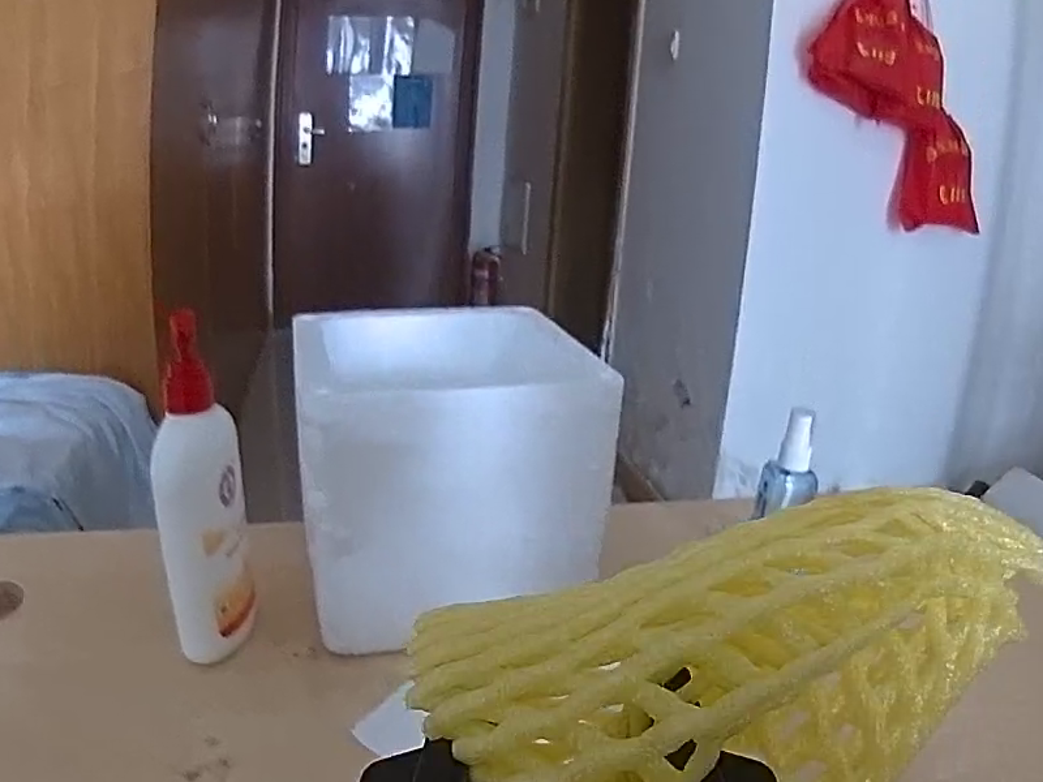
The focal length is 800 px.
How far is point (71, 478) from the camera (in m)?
1.20
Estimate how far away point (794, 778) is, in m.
0.11
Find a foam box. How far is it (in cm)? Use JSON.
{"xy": [455, 465], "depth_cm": 41.8}
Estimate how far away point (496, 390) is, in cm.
40.9
